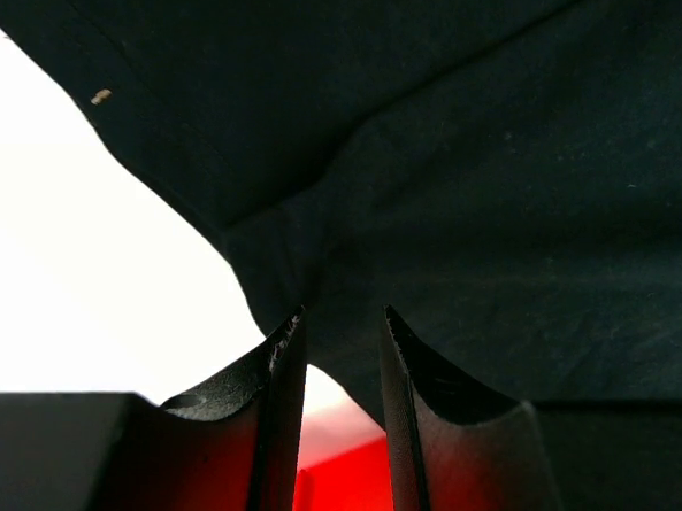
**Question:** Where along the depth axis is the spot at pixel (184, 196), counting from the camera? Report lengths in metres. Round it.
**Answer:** 0.14 metres

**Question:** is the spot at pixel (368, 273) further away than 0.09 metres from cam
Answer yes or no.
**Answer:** yes

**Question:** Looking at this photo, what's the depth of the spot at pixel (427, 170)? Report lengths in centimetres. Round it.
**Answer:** 13 centimetres

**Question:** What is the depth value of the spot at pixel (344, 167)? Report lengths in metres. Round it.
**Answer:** 0.13 metres

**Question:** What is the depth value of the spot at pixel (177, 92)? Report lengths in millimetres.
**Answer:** 122 millimetres

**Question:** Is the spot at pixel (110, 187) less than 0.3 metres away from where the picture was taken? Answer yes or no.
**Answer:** yes

